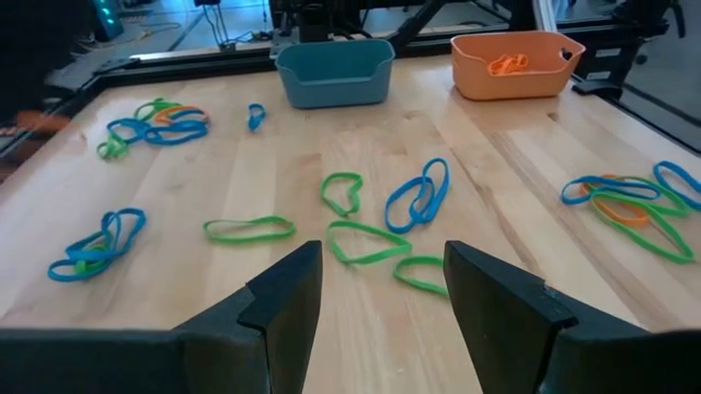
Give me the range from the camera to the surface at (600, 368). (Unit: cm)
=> 5.0 cm.
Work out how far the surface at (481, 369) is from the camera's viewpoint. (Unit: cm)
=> 8.5 cm.
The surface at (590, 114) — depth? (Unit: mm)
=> 429 mm.
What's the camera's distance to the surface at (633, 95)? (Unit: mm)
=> 2281 mm.
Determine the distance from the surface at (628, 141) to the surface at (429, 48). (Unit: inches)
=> 14.1 in.
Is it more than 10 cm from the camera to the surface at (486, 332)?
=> No.
